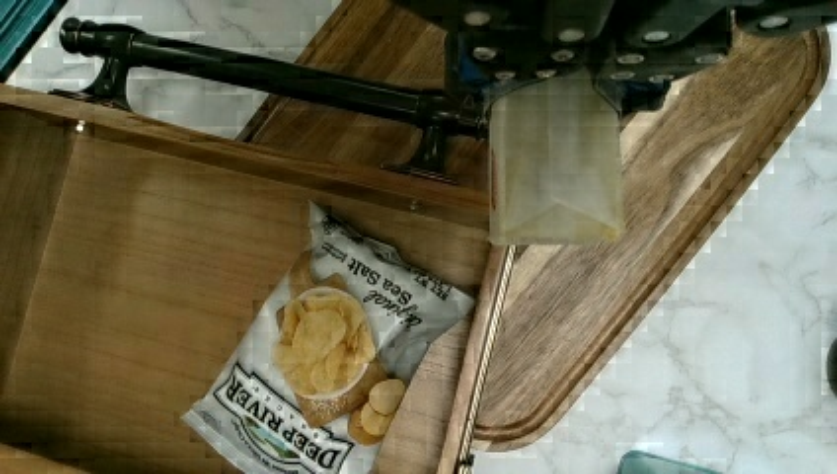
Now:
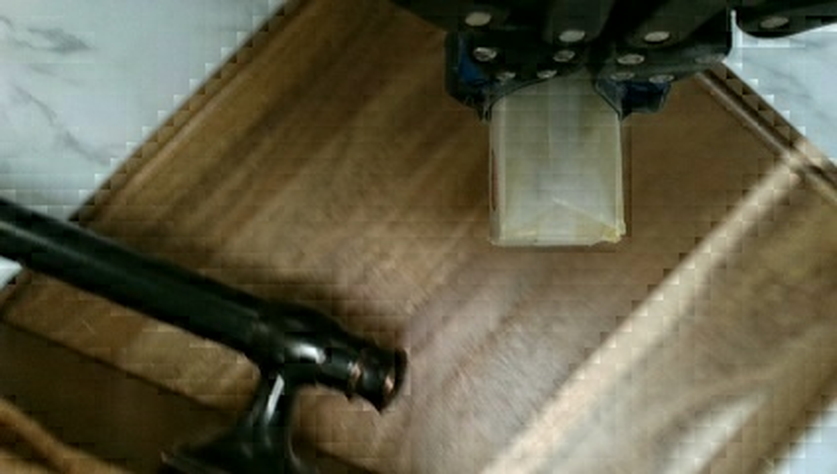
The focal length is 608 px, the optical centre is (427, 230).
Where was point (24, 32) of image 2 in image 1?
out of view
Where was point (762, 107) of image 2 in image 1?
out of view
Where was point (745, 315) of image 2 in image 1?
[723, 88]
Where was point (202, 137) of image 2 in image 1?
[351, 27]
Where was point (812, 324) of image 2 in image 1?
[769, 88]
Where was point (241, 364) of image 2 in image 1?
hidden
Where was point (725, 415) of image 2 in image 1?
[717, 153]
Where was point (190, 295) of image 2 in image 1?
[377, 92]
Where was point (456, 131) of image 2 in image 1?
out of view
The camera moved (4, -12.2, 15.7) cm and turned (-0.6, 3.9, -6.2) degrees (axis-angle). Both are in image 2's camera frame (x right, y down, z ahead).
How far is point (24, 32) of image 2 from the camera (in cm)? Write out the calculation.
Match in image 1: out of view, so can't triangulate
Depth by eye ≈ 33.8 cm
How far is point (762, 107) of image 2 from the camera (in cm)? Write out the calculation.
Match in image 1: out of view, so can't triangulate
Depth by eye ≈ 29.5 cm
